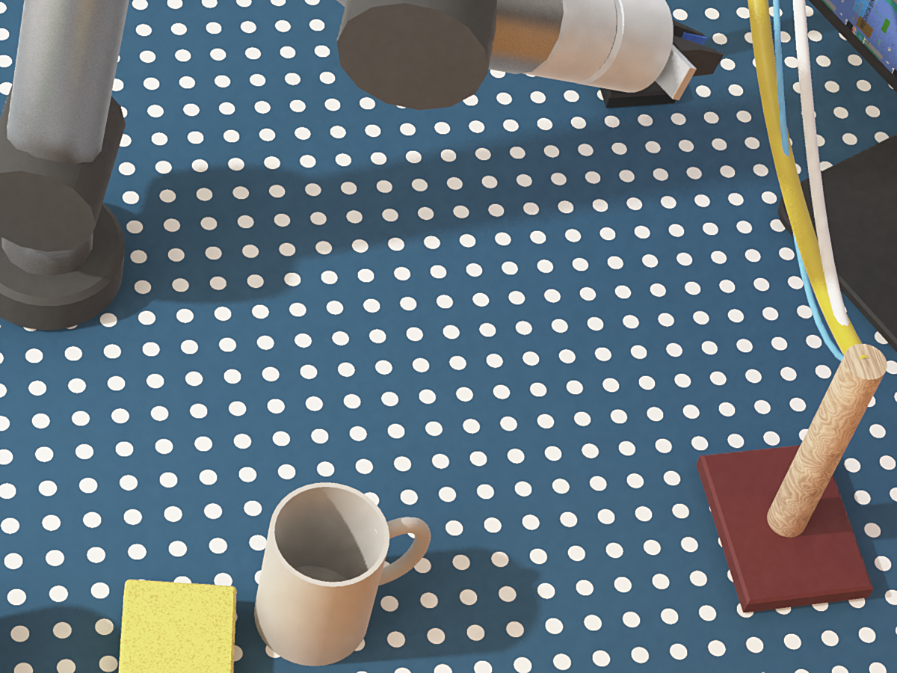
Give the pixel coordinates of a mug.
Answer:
(327,551)

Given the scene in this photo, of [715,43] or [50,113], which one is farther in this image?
[715,43]

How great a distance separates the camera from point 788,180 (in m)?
1.60

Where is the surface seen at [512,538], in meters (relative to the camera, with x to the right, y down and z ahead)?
(0.041, 0.131, 1.645)

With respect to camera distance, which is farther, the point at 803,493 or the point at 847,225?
the point at 847,225

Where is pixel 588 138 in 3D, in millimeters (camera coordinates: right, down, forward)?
(103, -145, 1854)

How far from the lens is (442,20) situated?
1270 millimetres

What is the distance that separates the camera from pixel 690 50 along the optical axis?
1409 millimetres

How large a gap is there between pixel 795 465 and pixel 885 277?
0.25m

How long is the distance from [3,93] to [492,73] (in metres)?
0.36

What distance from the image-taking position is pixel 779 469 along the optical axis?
1.69m

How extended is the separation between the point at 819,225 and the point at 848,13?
292 mm

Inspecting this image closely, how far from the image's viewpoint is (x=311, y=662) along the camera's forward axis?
5.137 ft

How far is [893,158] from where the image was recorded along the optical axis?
1.88m

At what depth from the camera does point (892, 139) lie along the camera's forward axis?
1887mm

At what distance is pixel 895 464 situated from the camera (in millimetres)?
1726

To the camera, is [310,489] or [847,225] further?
[847,225]

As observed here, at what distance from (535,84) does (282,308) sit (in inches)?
11.34
